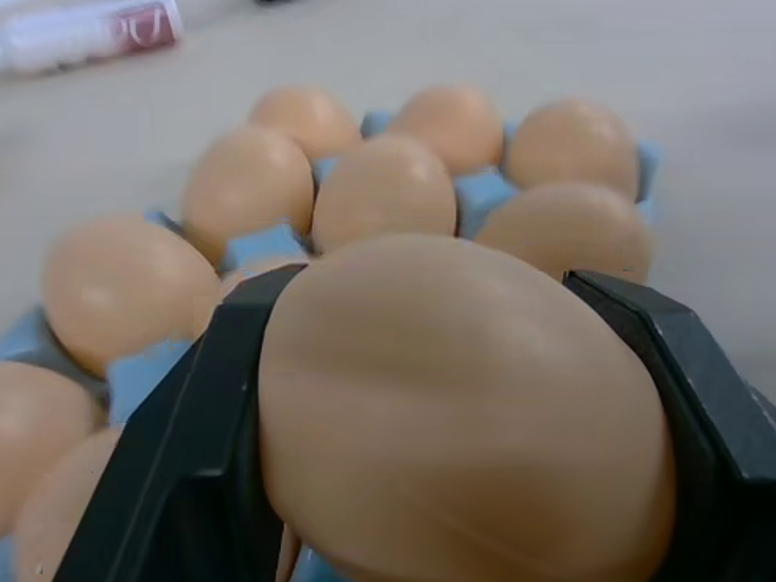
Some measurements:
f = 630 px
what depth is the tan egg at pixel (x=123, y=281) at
6.1 in.
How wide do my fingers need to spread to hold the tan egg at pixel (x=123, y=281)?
1.5 in.
